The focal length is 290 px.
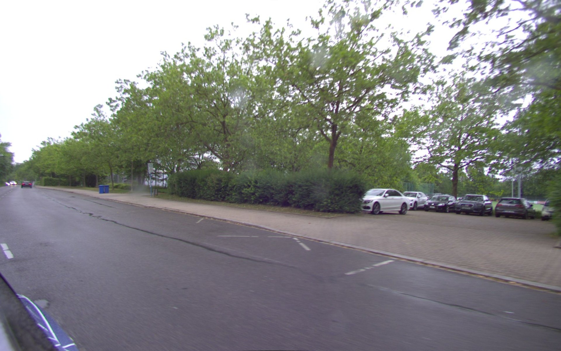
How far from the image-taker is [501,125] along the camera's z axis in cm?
2248

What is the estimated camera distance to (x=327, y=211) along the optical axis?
1370cm

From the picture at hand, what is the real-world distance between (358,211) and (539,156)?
1251cm

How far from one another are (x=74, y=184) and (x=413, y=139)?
77.2 meters

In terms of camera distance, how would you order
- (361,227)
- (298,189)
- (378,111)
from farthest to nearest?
(378,111) > (298,189) > (361,227)

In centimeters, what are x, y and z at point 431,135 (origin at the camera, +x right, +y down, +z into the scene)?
(1410, -344, 2654)

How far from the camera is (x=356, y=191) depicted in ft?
45.4

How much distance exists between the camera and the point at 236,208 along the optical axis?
17.7 meters

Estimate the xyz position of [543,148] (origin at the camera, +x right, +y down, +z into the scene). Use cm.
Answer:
(1653, -156, 1802)

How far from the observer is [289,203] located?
54.6ft

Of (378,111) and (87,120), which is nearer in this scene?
(378,111)

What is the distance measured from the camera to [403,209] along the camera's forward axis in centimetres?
1720

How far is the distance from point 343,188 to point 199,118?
47.1ft

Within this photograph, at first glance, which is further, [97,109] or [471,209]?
[97,109]

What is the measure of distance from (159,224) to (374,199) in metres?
10.8

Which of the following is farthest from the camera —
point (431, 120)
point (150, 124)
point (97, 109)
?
point (97, 109)

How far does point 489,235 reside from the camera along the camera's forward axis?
8.56m

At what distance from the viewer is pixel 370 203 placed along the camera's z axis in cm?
1547

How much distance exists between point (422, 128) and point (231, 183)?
2165 cm

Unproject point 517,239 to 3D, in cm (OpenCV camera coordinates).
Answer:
(659, 174, 796)

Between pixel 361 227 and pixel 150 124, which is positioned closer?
pixel 361 227

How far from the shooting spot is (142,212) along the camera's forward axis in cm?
1674

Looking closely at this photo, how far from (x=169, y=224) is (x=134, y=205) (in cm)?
1232
